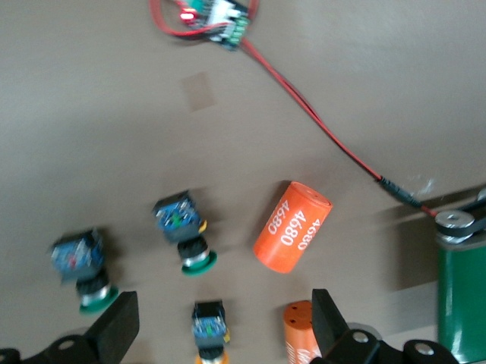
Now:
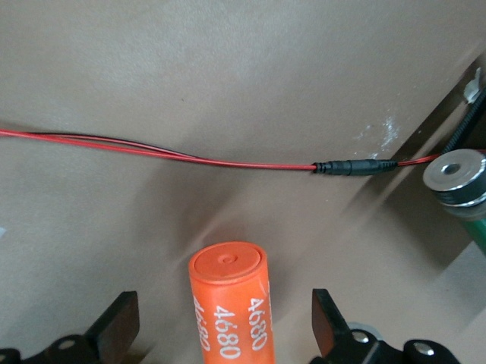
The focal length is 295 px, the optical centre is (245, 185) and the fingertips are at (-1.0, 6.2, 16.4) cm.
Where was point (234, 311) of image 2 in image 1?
[306, 219]
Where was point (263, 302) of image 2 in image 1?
[319, 225]
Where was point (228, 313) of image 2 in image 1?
[302, 218]
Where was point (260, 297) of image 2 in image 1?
[320, 222]
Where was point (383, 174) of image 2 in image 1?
[409, 207]
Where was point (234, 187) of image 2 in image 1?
[335, 161]
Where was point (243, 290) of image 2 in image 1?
[317, 211]
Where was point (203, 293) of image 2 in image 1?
[296, 200]
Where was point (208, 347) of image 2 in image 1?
[274, 232]
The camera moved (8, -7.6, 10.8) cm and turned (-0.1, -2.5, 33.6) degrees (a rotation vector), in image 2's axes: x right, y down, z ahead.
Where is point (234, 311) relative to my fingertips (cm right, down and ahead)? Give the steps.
In image 1: (306, 219)
Lens distortion: small
Corrected for the turn = (306, 219) rotated by (0.1, 2.5, -33.6) degrees = (327, 175)
Parallax in y = 175 - 311 = -136 px
Pixels from centre = 175 - 185 = -10 px
Depth = (focal length × move down - pixels from centre × move ahead) / parallax = (295 × (-7.6) - (-10) × 10.8) / (-136) = (-2242 - (-108)) / (-136) = -2134 / (-136) = 15.7 cm
Right of the camera = (x - centre x) × depth / focal length = (234 - 245) × 15.7 / 295 = -0.6 cm
Down from the camera = (y - centre y) × depth / focal length = (311 - 185) × 15.7 / 295 = 6.7 cm
Offset = (right, down, depth) - fingertips = (-0.6, 6.7, 15.7) - (-1.0, 6.2, 16.4) = (0.4, 0.5, -0.7) cm
Between the fingers? yes
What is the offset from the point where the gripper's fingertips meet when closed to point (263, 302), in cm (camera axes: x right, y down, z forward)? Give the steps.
In image 1: (319, 225)
Lens distortion: small
Corrected for the turn = (319, 225) rotated by (0.1, 2.5, -33.6) degrees = (342, 173)
Parallax in y = 173 - 302 = -129 px
Pixels from centre = 173 - 185 = -12 px
Depth = (focal length × move down - pixels from centre × move ahead) / parallax = (295 × (-7.6) - (-12) × 10.8) / (-129) = (-2242 - (-129.6)) / (-129) = -2112.4 / (-129) = 16.4 cm
Right of the camera = (x - centre x) × depth / focal length = (263 - 245) × 16.4 / 295 = 1.0 cm
Down from the camera = (y - centre y) × depth / focal length = (302 - 185) × 16.4 / 295 = 6.5 cm
Offset = (right, down, depth) - fingertips = (1.0, 6.5, 16.4) - (-1.0, 6.2, 16.4) = (2.0, 0.3, 0.0) cm
Between the fingers? maybe
